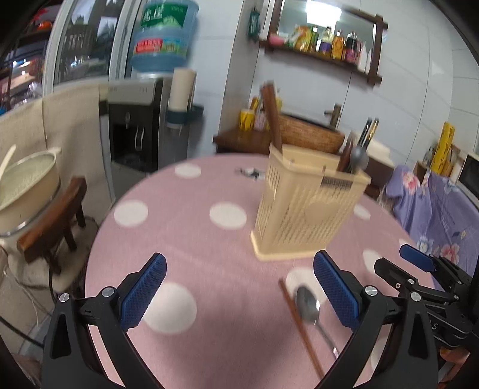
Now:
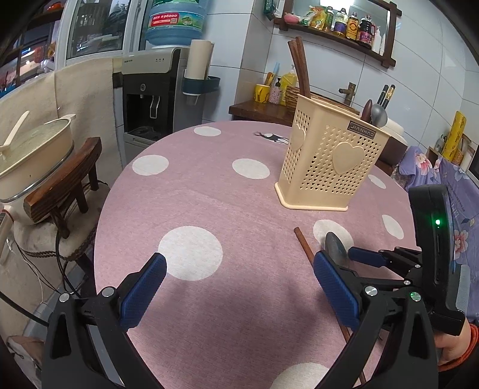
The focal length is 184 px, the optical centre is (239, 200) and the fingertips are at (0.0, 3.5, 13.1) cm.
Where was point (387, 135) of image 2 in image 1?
[366, 181]
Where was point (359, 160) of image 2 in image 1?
[334, 210]
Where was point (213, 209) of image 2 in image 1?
[189, 265]
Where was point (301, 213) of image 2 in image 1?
[275, 265]
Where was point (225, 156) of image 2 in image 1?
[204, 202]
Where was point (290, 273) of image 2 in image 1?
[259, 327]
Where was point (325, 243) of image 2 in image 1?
[297, 295]
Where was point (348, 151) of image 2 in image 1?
[321, 206]
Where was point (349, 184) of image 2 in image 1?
[325, 231]
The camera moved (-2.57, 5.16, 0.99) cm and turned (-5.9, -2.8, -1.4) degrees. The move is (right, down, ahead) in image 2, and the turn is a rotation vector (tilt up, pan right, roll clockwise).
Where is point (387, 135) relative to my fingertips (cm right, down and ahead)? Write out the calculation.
Same point in image 1: (366, 181)
Lens distortion: too large to triangulate
Depth: about 18.7 cm
Right of the camera: about 21.2 cm
Down from the camera: about -9.3 cm
Offset = (right, down, depth) - fingertips = (21.2, -9.3, 18.7) - (0.0, 3.5, 13.1) = (21.2, -12.8, 5.6) cm
Would closing now pinch that exact spot? no
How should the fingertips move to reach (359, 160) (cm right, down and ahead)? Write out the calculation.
Same point in image 1: (334, 210)
Lens distortion: too large to triangulate
Depth: about 21.5 cm
Right of the camera: about 16.8 cm
Down from the camera: about -5.7 cm
Offset = (right, down, depth) - fingertips = (16.8, -5.7, 21.5) - (0.0, 3.5, 13.1) = (16.8, -9.2, 8.4) cm
Would closing now pinch that exact spot? no
